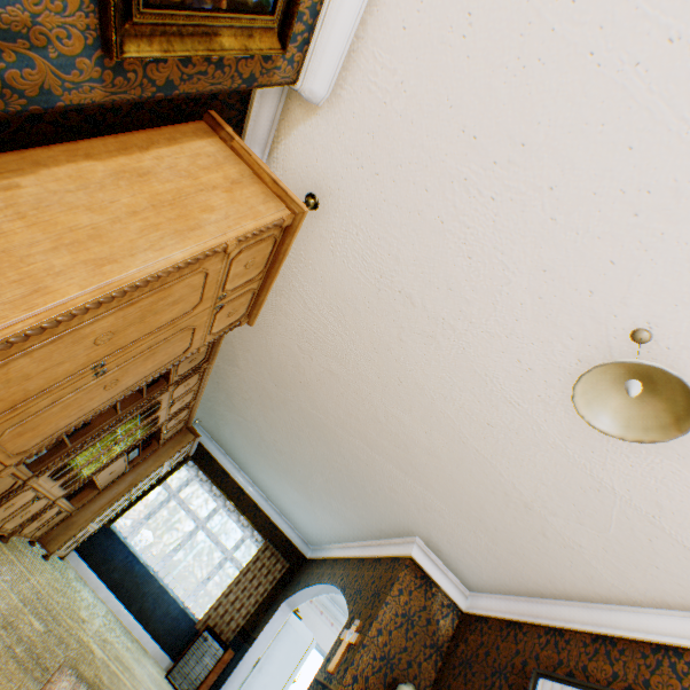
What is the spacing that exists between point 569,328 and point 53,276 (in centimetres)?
286

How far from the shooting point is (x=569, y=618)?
3831mm

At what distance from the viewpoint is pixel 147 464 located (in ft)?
20.1

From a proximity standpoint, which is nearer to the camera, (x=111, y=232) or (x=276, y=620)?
(x=111, y=232)

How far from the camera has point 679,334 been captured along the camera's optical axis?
2.07 metres

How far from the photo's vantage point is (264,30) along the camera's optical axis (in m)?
1.88

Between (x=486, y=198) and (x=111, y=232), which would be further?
(x=486, y=198)

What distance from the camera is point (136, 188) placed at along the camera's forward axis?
6.41 ft

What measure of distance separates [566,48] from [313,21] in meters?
1.36

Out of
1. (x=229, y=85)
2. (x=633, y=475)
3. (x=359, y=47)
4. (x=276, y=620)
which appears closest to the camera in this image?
(x=229, y=85)

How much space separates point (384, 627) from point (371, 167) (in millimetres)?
5196

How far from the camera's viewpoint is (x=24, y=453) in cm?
219

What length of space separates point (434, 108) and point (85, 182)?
6.46 feet

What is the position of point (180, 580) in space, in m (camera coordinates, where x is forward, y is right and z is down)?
(64.31, -28.89, 41.50)

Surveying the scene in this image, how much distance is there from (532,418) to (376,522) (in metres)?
3.62

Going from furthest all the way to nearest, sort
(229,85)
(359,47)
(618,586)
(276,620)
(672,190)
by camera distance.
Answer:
(276,620) > (618,586) > (359,47) > (229,85) > (672,190)

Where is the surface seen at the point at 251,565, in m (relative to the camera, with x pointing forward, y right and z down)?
(7.68, -1.96, 4.64)

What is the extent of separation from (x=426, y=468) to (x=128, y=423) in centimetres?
399

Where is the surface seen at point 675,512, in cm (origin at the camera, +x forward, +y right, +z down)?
(266, 241, 122)

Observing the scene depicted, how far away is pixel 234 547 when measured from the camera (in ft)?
25.8

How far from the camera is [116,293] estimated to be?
1.66 metres

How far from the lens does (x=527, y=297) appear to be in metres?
2.47

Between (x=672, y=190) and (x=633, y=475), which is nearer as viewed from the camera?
(x=672, y=190)
